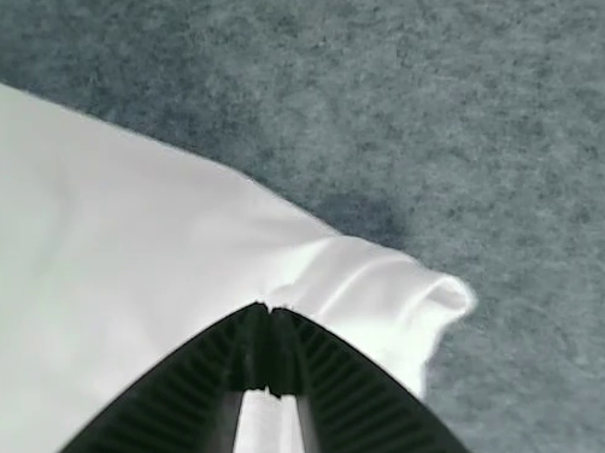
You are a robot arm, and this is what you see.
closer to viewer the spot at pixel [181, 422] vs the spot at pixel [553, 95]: The spot at pixel [181, 422]
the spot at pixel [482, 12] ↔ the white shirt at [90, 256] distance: 14.6 centimeters
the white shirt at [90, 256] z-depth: 16.1 centimeters
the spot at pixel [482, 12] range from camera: 17.9 centimeters
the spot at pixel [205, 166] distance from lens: 16.8 centimeters
